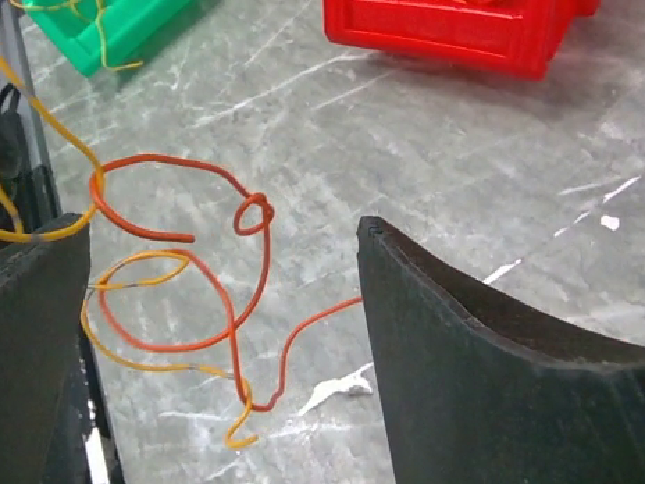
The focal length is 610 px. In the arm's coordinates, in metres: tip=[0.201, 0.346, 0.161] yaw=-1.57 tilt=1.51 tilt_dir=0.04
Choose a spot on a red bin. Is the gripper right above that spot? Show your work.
Red bin: at (501, 36)
Going straight down, the gripper lands at: (414, 377)
Gap right in the picture ≈ 0.074 m
Gap up in the picture ≈ 0.126 m
Picture right, in the arm's axes = (cos(yaw), sin(yaw)) = (cos(-1.57), sin(-1.57)) = (0.001, -1.000)
Picture up, in the arm's axes = (-sin(yaw), cos(yaw)) = (1.000, 0.001)
Move = gap right × picture right + gap up × picture up = 0.074 × (0.001, -1.000) + 0.126 × (1.000, 0.001) = (0.126, -0.074) m
New position = tip + move = (0.201, 0.346) + (0.126, -0.074) = (0.327, 0.272) m
Length of the move = √(0.126² + (-0.074)²) = 0.146 m
Lined up (within 0.02 m)? 0.146 ≥ 0.02, so no
